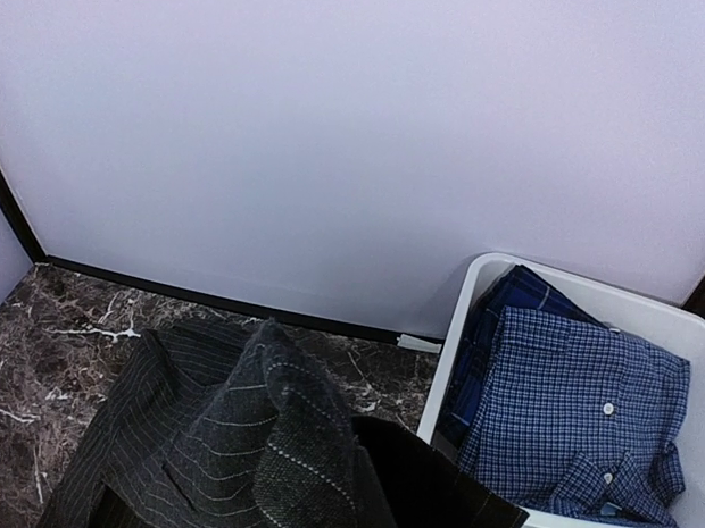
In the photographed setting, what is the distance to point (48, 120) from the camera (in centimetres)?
42.9

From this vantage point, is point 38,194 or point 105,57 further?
point 38,194

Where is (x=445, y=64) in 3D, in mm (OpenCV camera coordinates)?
(81, -173, 302)

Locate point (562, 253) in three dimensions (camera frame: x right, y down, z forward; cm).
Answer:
(24.1, -1.2, 40.5)

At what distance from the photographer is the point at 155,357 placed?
0.485 m

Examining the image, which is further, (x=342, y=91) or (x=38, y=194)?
(x=38, y=194)

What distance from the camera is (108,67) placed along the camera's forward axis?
14.14 inches

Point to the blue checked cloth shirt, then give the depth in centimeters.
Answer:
[578, 412], 34.4 centimeters

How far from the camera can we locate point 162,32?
0.324 metres

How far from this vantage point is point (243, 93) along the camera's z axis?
36.1cm

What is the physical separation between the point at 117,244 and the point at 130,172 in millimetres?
180

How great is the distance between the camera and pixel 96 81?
1.227 feet

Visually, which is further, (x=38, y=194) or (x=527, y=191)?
(x=38, y=194)

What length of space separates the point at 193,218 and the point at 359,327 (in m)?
0.286

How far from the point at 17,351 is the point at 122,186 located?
0.356 metres

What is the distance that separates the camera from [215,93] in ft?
1.200

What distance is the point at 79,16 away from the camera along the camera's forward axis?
1.031 feet

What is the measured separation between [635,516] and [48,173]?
0.939 meters
